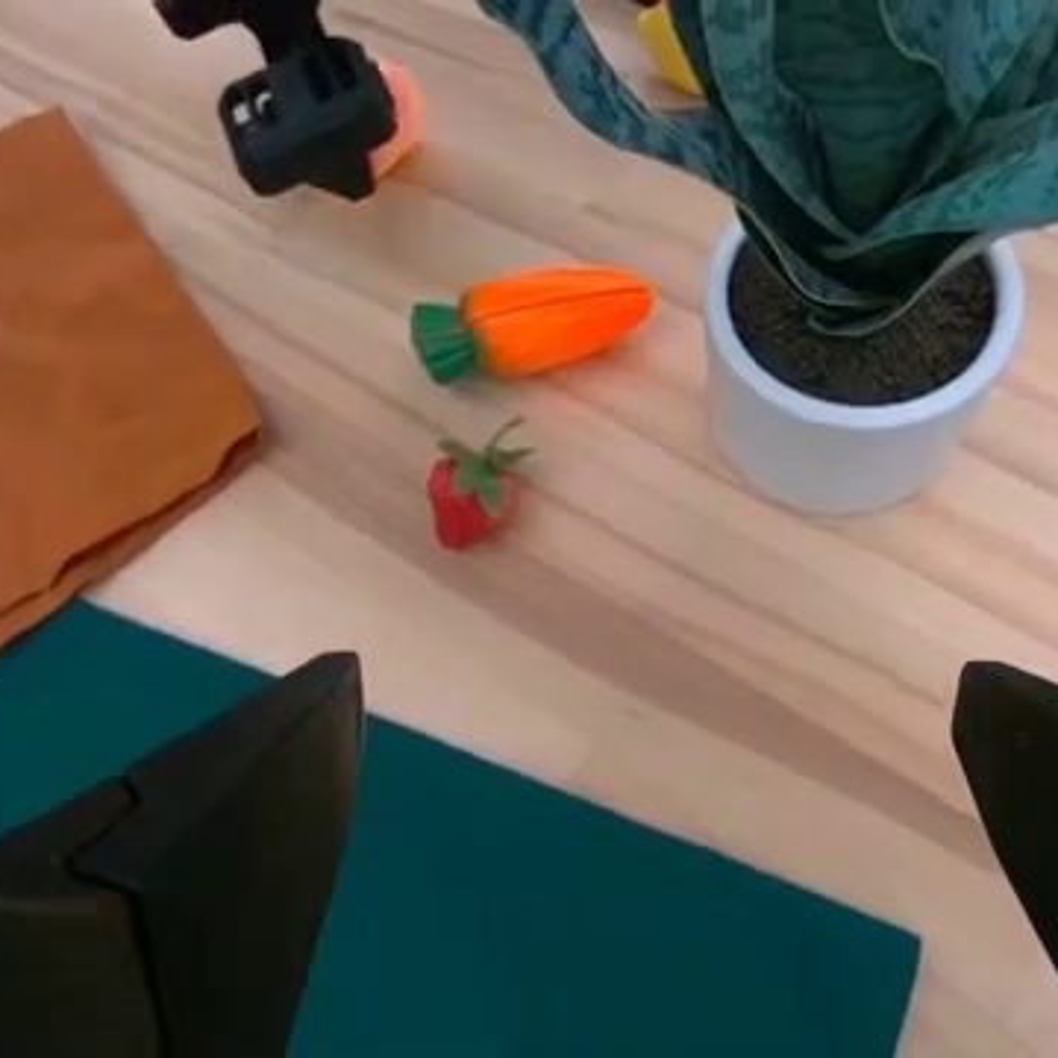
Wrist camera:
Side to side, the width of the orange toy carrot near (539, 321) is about 36mm.
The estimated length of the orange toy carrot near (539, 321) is 92mm.
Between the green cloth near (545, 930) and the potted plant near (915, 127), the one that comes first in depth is the potted plant.
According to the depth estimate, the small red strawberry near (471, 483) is 342mm from the camera.
